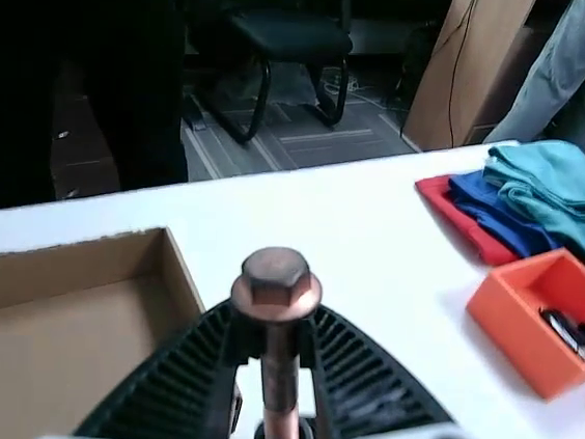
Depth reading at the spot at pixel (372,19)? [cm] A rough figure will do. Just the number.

239

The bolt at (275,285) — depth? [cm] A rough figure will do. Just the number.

11

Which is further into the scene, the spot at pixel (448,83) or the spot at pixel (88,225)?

spot at pixel (448,83)

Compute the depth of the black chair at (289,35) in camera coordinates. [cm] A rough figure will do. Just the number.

179

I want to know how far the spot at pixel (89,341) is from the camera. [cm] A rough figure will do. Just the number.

35

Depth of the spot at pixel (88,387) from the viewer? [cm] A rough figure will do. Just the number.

32

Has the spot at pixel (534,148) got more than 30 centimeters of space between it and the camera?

Yes.

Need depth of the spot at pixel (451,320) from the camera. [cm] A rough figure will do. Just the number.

42

